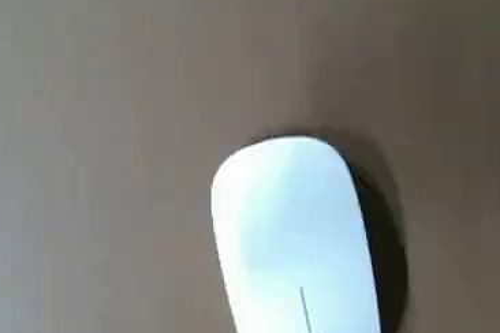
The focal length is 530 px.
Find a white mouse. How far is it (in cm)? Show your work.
Pixel: (284, 202)
Edge pixels: (225, 281), (368, 253)
Apparent size = sqrt((368 - 225)^2 + (281 - 253)^2) = 146 px
Real size ≈ 5.8 cm
Distance = focal length * real size / apparent size = 530 * 5.8 / 146 = 21.1 cm
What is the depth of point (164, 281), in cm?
23.3
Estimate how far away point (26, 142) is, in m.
0.22
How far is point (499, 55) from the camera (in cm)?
21.1
